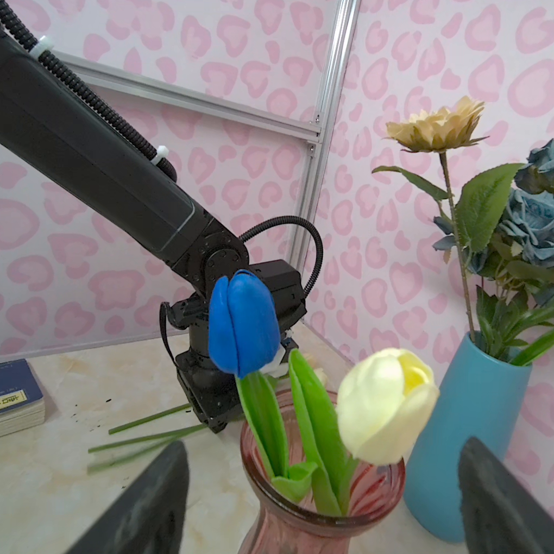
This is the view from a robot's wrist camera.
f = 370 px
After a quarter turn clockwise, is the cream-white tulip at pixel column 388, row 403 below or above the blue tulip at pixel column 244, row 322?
Below
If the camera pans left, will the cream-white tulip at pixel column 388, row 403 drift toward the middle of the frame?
No
